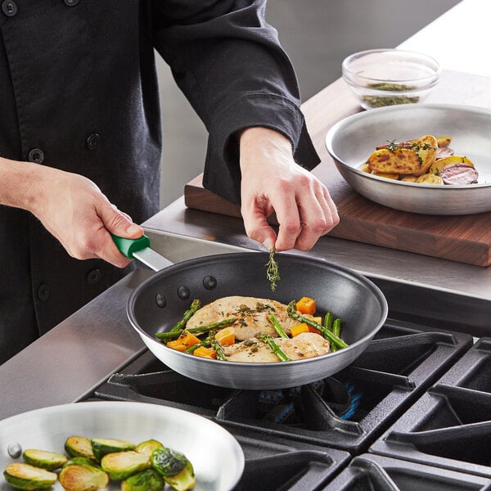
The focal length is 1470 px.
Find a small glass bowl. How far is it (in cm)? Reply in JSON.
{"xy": [390, 76], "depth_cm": 202.1}
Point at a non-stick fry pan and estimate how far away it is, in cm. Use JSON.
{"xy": [254, 281], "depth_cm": 149.7}
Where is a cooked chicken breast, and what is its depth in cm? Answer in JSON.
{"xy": [244, 315], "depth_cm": 140.7}
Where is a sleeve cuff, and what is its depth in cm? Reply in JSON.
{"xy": [248, 118], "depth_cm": 158.4}
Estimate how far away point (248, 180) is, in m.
1.499
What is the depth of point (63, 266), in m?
1.743
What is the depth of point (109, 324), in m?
1.500
